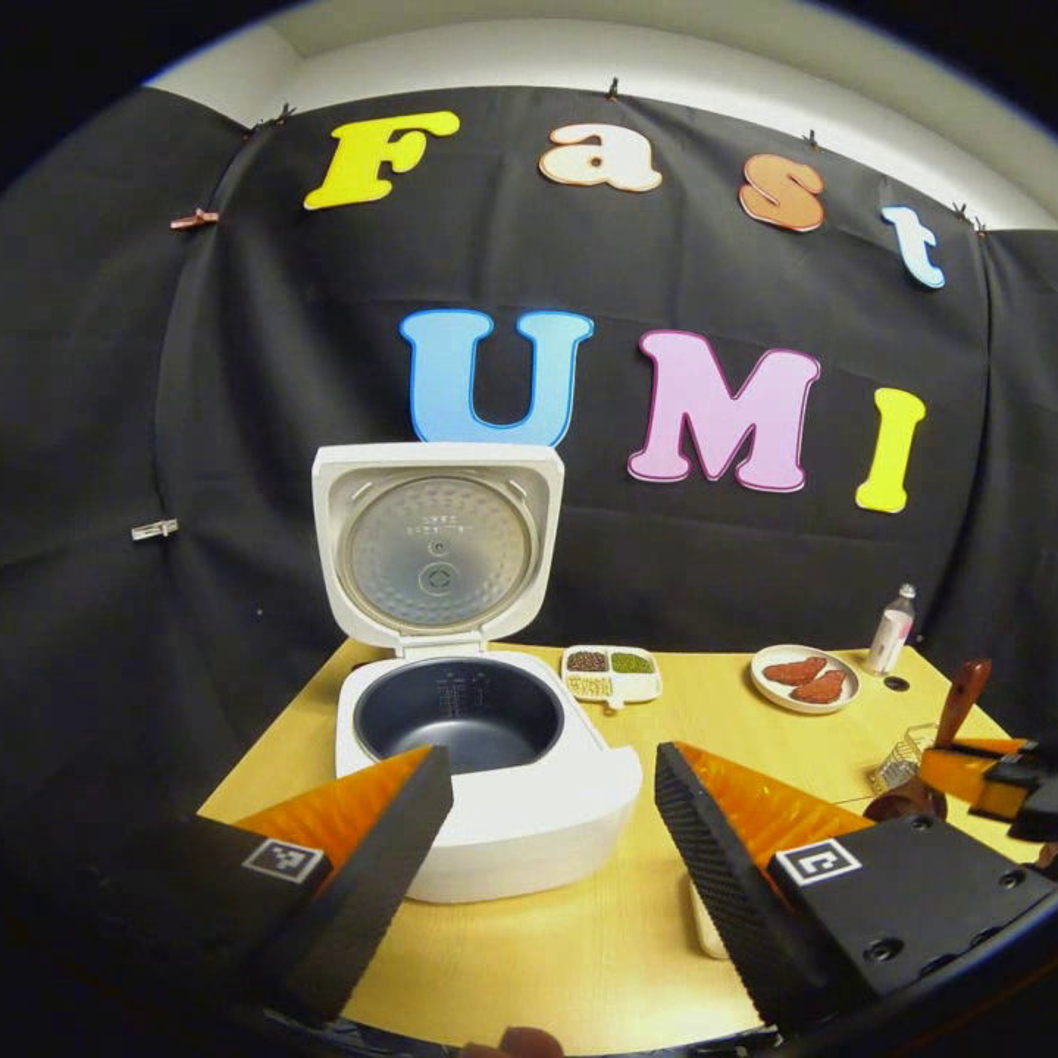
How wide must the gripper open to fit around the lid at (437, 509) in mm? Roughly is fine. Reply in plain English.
From the image, the width of the lid at (437, 509) is estimated at 235 millimetres.
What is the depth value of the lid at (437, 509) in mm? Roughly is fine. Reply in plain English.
The range from the camera to the lid at (437, 509) is 431 millimetres.
